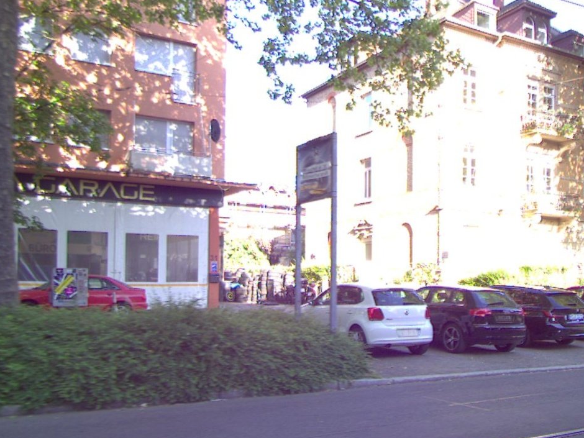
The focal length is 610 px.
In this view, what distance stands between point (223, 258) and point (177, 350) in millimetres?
35267

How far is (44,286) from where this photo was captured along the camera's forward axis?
59.6 feet

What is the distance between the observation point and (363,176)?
34.4 metres

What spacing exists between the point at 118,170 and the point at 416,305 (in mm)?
12469

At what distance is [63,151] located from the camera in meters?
20.9

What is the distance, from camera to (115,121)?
21761mm

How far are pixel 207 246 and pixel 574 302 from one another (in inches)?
525

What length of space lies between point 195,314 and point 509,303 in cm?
744

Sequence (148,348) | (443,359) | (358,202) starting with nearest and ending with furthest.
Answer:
(148,348) < (443,359) < (358,202)

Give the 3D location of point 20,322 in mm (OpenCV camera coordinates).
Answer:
(-3556, 1308, 8127)

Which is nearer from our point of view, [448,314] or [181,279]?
[448,314]

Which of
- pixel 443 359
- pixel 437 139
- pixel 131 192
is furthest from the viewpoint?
pixel 437 139

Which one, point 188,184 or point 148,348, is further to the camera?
point 188,184

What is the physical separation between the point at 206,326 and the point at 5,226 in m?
3.22

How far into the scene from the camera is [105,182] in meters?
21.5

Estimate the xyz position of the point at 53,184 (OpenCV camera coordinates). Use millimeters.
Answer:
(-7836, -1053, 20653)

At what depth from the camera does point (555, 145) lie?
32.1 meters

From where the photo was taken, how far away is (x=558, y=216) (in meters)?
31.7

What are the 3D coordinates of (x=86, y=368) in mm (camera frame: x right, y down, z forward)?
(-2548, 1792, 7619)

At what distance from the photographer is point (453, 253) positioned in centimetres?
2881

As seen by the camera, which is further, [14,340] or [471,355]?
[471,355]

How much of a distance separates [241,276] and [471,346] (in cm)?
2526

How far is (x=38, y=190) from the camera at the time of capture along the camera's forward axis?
20.7 meters
